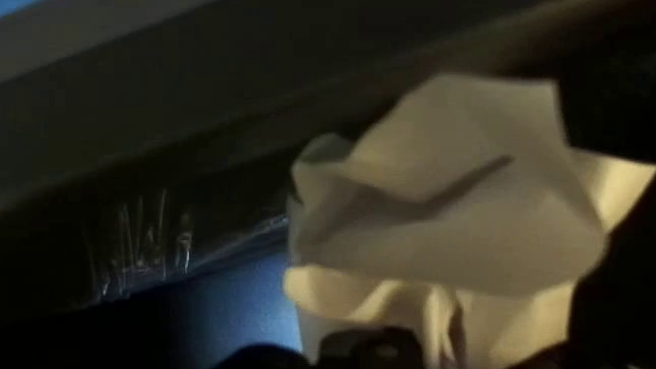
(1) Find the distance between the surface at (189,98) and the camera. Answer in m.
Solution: 0.086 meters, roughly.
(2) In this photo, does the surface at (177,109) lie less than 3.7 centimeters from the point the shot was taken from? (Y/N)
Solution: N.
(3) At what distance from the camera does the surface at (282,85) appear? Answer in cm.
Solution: 8.5 centimeters.
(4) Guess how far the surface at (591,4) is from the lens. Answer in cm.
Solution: The depth is 8.2 centimeters.
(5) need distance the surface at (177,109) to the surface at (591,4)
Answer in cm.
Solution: Around 4.7 centimeters, point to point.
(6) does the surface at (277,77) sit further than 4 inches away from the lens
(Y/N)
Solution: N.
